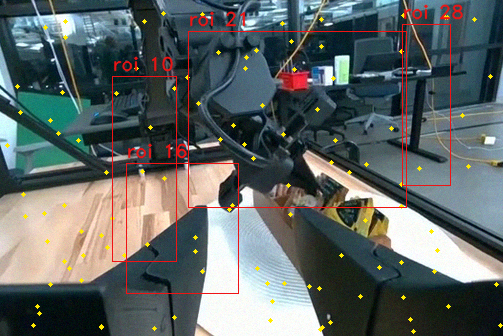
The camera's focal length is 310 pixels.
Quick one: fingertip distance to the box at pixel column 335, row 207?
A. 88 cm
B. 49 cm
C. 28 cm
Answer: C
